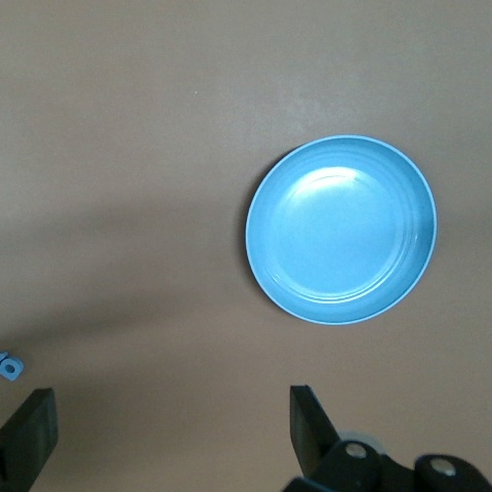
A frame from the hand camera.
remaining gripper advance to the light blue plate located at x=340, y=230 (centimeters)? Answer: About 26.9cm along the axis.
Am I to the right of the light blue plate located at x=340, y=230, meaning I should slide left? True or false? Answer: False
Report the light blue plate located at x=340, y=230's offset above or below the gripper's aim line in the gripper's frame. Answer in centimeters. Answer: You'd move 4.8cm up.
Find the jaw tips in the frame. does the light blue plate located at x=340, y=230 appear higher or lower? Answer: The light blue plate located at x=340, y=230 is higher in the frame.
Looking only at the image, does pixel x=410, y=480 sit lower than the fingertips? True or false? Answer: True.
